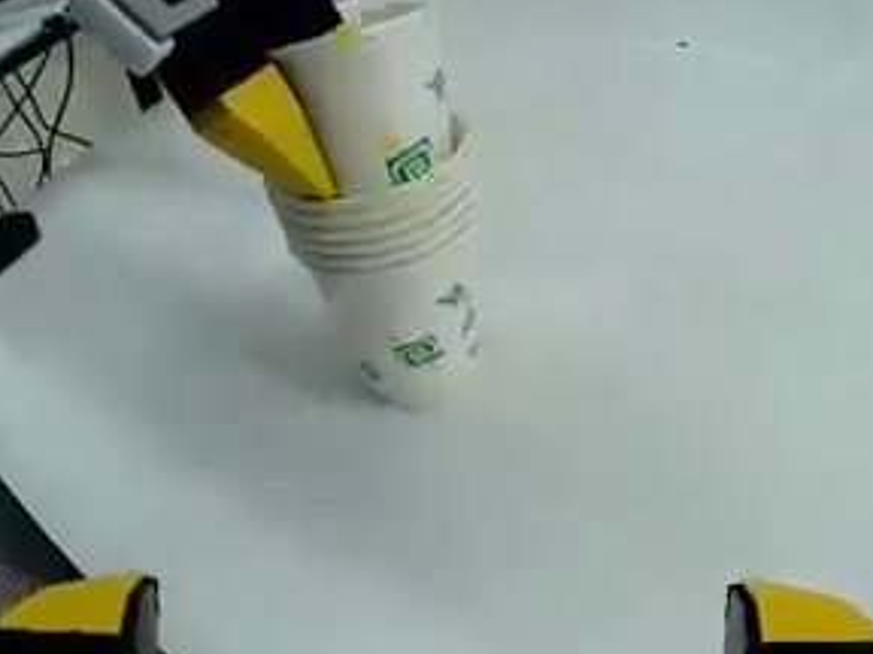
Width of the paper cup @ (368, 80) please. About 4.3 cm.
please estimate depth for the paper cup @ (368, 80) About 17.7 cm.
